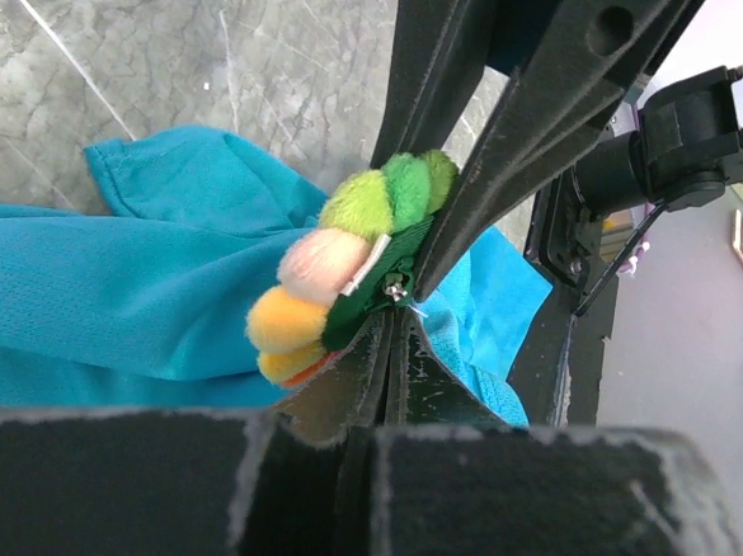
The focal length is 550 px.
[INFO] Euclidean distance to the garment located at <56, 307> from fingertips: 113 mm
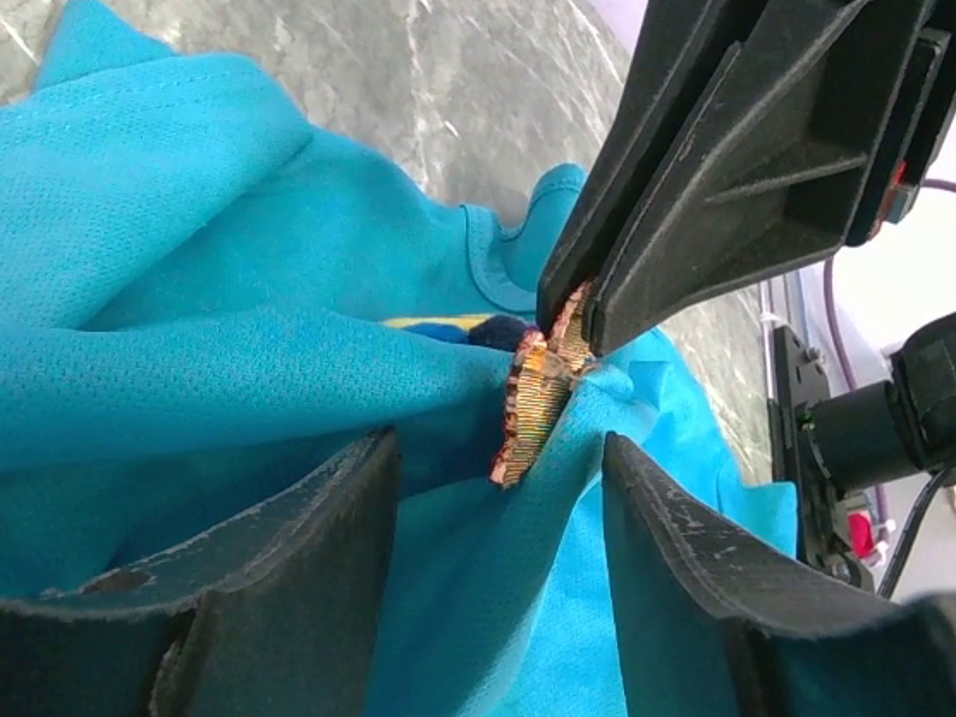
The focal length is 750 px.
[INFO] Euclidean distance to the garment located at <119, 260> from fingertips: 96 mm
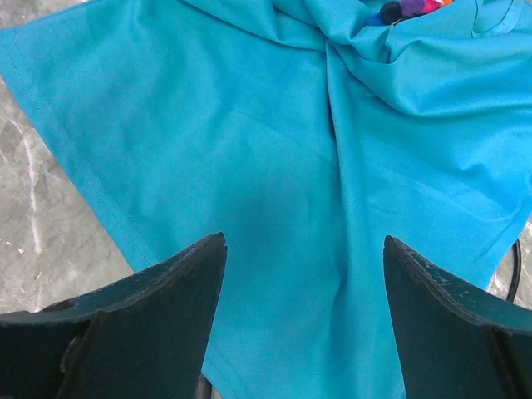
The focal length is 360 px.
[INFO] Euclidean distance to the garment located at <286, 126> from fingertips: 162 mm
